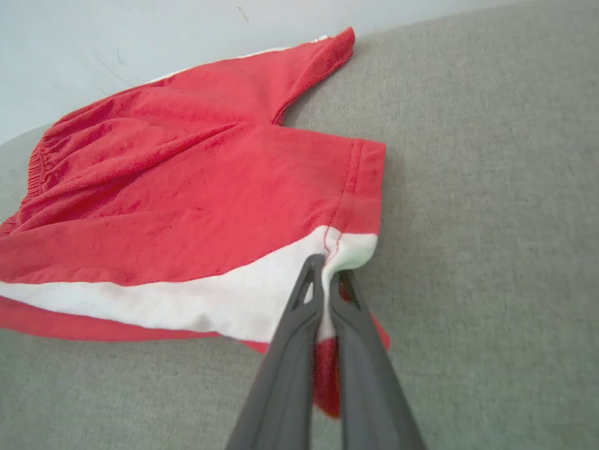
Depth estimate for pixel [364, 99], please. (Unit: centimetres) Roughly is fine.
21 cm

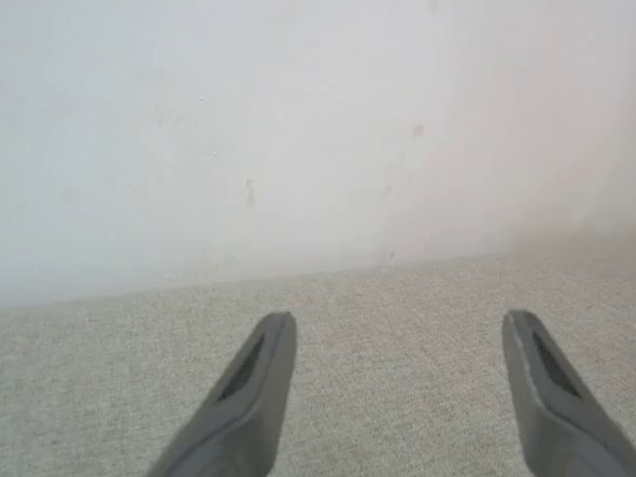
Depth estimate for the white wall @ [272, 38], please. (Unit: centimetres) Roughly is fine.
34 cm

